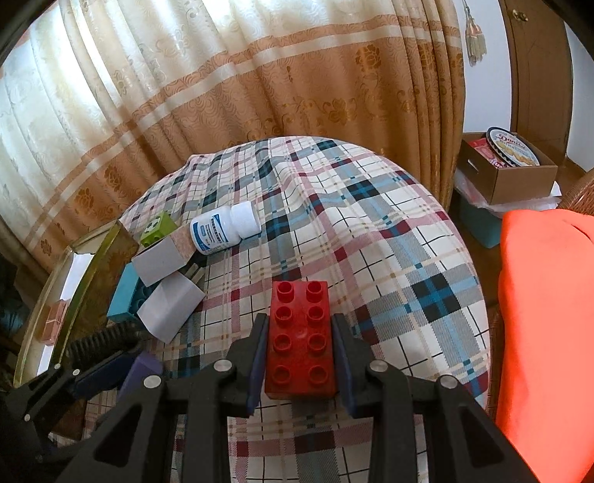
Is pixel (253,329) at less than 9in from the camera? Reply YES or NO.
YES
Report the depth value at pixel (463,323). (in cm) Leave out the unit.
9.3
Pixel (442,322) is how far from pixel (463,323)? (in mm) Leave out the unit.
12
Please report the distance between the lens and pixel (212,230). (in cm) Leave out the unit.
18.4
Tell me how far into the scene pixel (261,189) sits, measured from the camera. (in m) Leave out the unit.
0.255
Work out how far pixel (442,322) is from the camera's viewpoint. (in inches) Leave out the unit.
3.9
